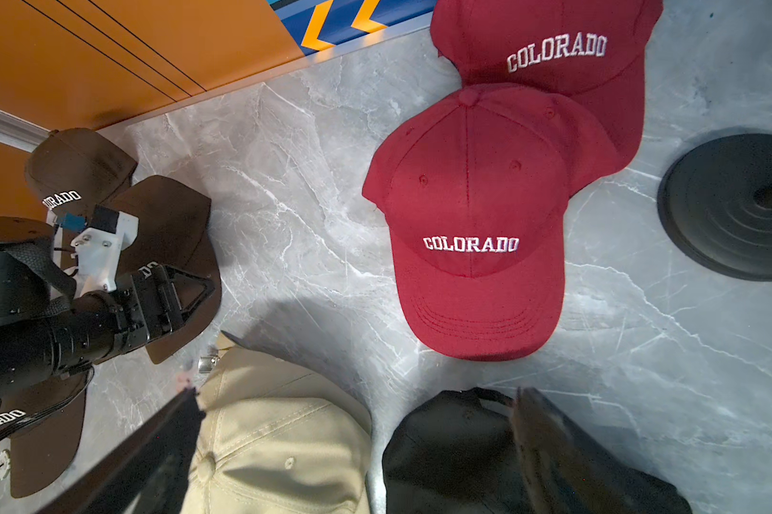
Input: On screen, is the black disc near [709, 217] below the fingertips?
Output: no
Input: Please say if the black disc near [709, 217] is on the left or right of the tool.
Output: right
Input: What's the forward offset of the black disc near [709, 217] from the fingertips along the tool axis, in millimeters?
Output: 179 mm
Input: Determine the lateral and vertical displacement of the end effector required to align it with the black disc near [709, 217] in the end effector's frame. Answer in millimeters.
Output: right: 288 mm, down: 26 mm
